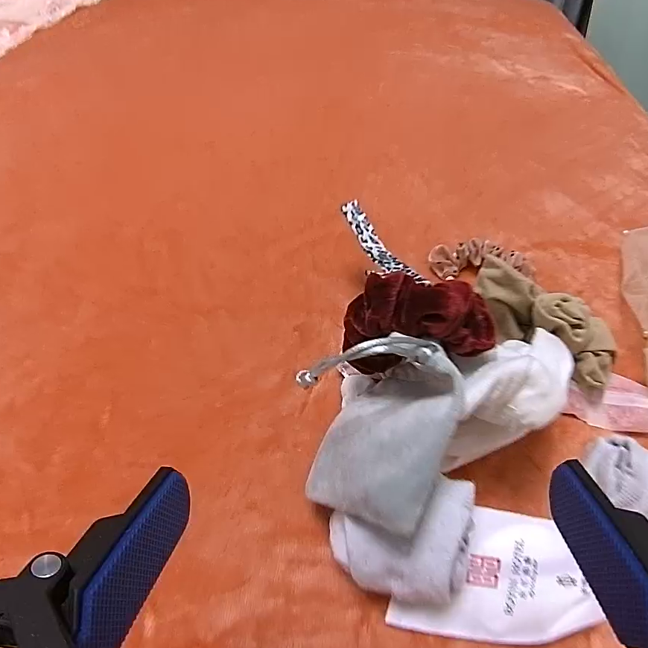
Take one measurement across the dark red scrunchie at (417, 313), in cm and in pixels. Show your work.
True span: about 6.2 cm
Edges: (347, 309), (492, 318)
Span in the image = sqrt((492 - 347)^2 + (318 - 309)^2) = 145 px
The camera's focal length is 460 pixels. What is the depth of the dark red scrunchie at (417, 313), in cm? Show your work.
Distance = focal length * true span / span in the image = 460 * 6.2 / 145 = 19.7 cm
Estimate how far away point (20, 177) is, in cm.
37.8
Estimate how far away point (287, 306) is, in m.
0.292
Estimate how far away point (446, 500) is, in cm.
17.7
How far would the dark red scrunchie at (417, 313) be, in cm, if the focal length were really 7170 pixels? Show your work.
Distance = focal length * true span / span in the image = 7170 * 6.2 / 145 = 306.6 cm
